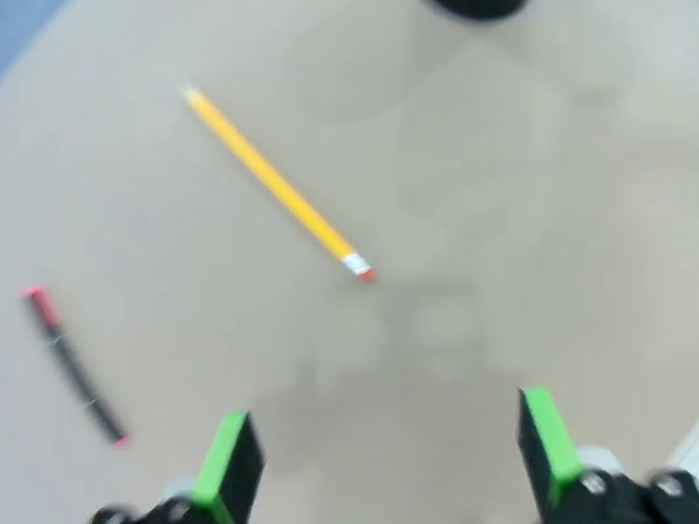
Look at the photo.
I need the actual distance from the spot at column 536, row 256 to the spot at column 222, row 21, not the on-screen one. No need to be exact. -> Looks like 27 cm.
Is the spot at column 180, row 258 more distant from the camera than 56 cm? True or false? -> false
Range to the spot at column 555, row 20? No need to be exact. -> About 28 cm from the camera.
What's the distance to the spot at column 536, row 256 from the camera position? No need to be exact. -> The spot at column 536, row 256 sits about 27 cm away.
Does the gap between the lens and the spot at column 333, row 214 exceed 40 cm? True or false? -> false
